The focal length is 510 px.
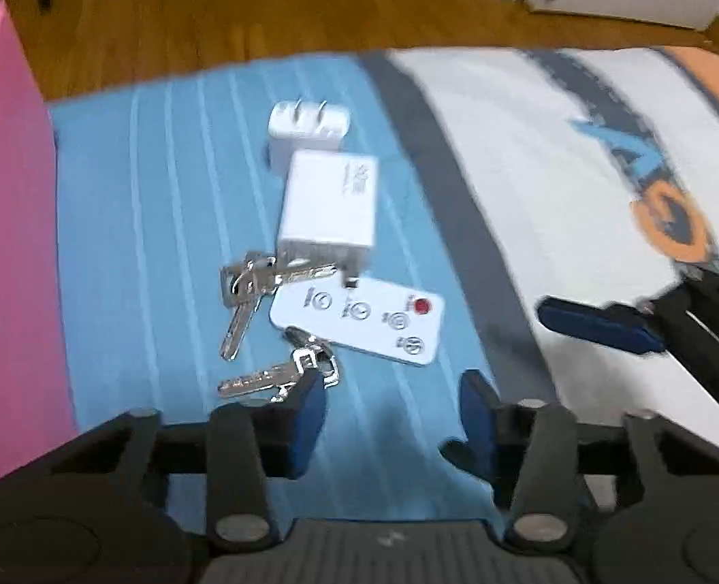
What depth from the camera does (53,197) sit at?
258mm

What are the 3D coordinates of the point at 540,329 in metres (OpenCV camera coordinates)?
(0.101, 0.021, 0.271)

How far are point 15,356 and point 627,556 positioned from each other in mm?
202

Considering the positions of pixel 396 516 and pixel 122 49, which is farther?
pixel 122 49

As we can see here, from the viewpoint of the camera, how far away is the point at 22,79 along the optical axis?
0.207m

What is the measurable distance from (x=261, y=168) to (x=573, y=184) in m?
0.205

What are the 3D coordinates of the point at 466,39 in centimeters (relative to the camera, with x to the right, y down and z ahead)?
(24.2, -57.8, 105.2)

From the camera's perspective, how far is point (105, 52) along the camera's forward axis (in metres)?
0.867

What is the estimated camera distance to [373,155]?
30.9 cm

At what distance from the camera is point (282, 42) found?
0.946 m

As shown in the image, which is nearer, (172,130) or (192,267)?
(192,267)

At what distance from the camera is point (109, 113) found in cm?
30.0

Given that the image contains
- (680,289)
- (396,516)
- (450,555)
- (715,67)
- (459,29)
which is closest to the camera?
(450,555)

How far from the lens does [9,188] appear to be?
18.4 cm

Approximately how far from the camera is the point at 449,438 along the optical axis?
0.796ft

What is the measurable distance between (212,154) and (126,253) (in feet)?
0.268

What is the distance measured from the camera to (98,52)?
34.03 inches

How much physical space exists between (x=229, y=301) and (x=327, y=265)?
0.179ft

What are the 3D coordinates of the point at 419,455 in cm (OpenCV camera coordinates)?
(2.8, 8.0, 23.8)

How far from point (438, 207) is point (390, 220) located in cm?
3.1

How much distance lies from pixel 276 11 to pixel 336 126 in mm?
903

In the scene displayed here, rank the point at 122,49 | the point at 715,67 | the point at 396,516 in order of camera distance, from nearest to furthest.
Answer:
the point at 396,516 < the point at 715,67 < the point at 122,49

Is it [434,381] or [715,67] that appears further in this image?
[715,67]
